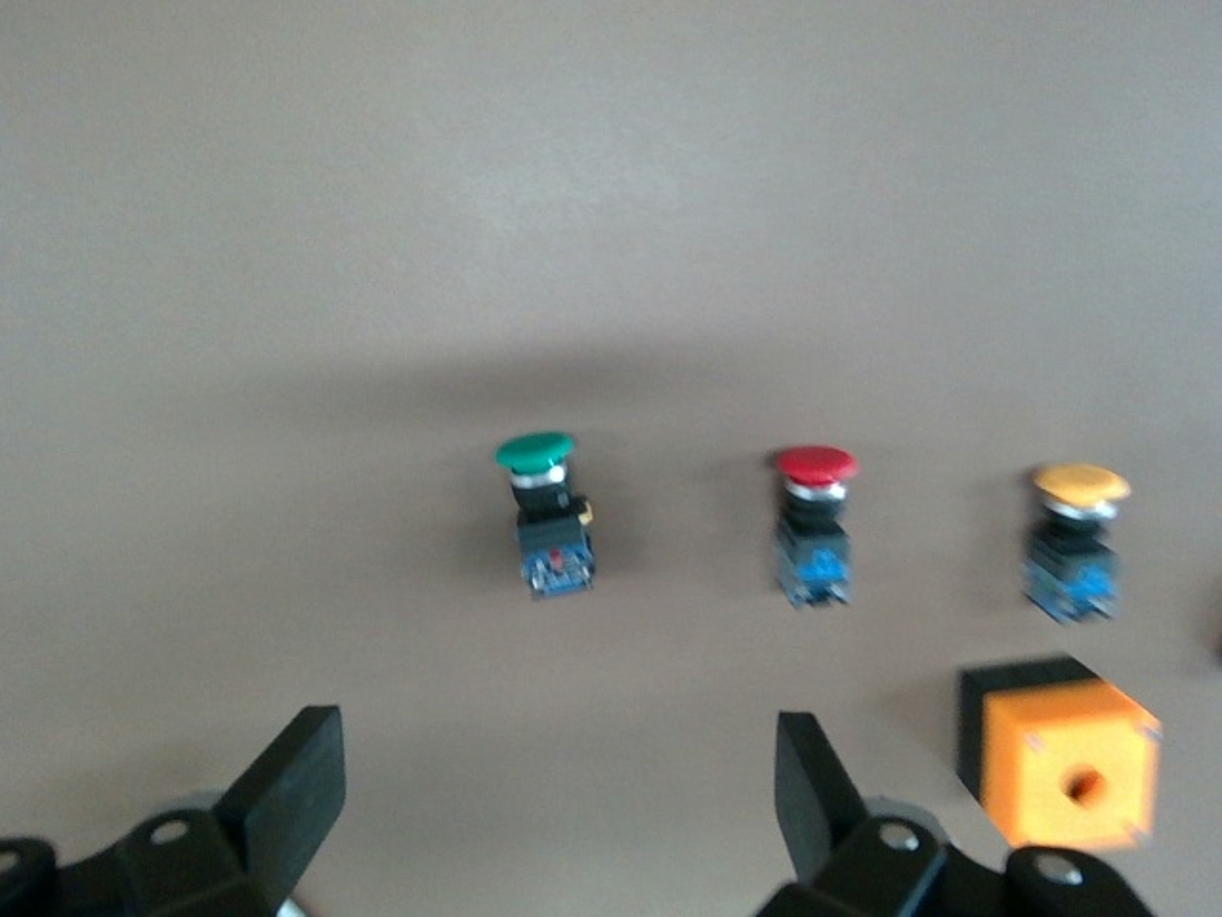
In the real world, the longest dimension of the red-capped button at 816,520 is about 83 millimeters.
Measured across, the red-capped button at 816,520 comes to 34 millimeters.
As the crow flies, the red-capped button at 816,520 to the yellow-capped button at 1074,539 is 143 millimeters.
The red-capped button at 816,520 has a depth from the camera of 374 millimeters.
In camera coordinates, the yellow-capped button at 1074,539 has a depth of 388 millimeters.
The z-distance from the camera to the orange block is 381 millimeters.
